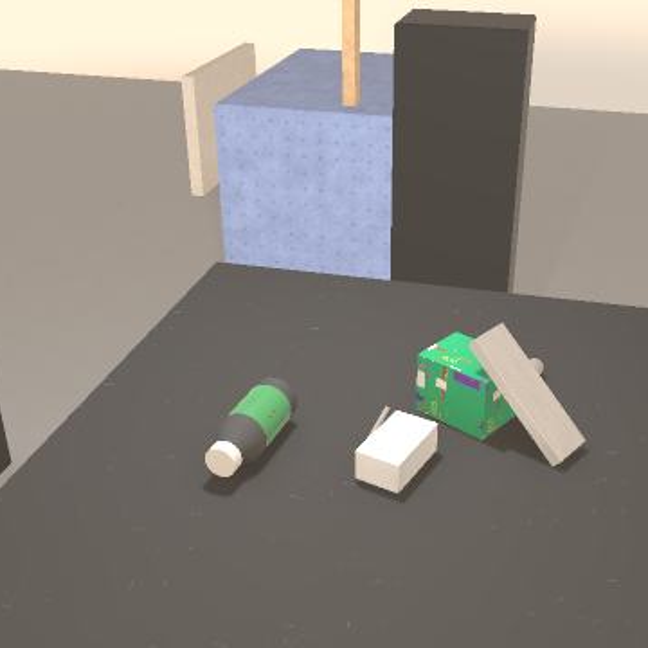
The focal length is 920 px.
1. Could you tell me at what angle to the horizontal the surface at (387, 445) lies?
roughly 0°
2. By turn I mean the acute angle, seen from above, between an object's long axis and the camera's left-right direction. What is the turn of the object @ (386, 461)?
roughly 57°
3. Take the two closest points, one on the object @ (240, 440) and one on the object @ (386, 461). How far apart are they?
roughly 87mm
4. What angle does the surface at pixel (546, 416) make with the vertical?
roughly 49°
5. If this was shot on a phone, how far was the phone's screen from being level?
roughly 62°
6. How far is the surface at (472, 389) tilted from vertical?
roughly 1°
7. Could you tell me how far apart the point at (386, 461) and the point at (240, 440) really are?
roughly 133mm
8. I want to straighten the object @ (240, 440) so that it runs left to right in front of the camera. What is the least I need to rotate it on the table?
roughly 67°
